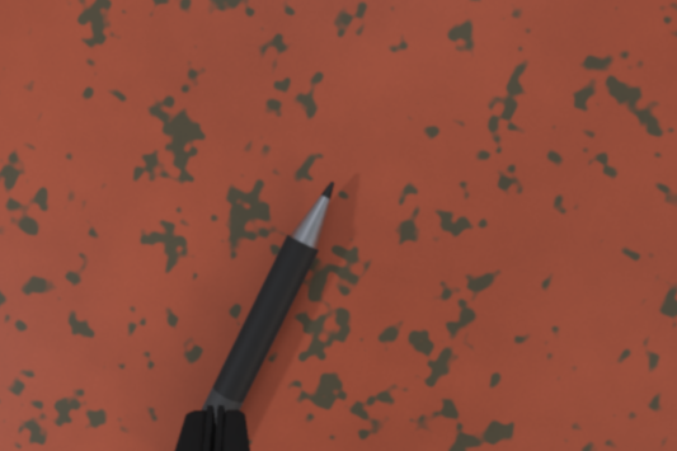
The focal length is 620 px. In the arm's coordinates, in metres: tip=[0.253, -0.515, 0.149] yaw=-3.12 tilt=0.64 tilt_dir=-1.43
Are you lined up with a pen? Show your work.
Pen: at (269, 309)
Where the gripper would land if lowered straight down: (266, 341)
Error right in the image ≈ 0.001 m
Error up in the image ≈ 0.010 m
Image right, in the arm's axes = (cos(yaw), sin(yaw)) = (cos(-3.12), sin(-3.12)) = (-1.000, -0.022)
Image up, in the arm's axes = (-sin(yaw), cos(yaw)) = (0.022, -1.000)
Move = error right * image right + error up * image up = 0.001 * (-1.000, -0.022) + 0.010 * (0.022, -1.000) = (-0.001, -0.010) m
Target = tip + move = (0.253, -0.515) + (-0.001, -0.010) = (0.252, -0.525) m
Distance to move = sqrt((-0.001)^2 + (-0.010)^2) = 0.010 m
Lined up (within 0.02 m)? 0.010 < 0.02, so yes
